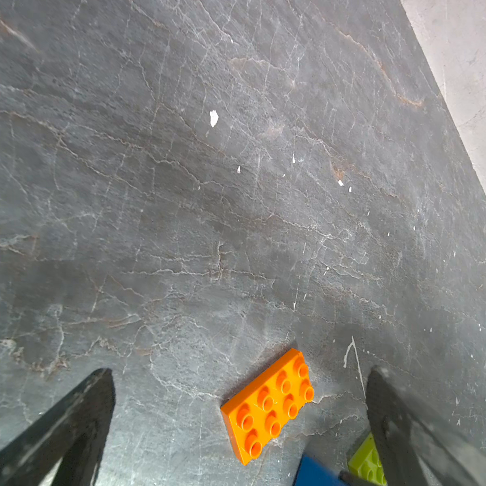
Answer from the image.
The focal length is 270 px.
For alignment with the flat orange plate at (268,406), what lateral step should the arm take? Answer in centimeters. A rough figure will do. 2 cm to the right
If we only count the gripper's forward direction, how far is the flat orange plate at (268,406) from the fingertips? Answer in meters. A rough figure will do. 0.04 m
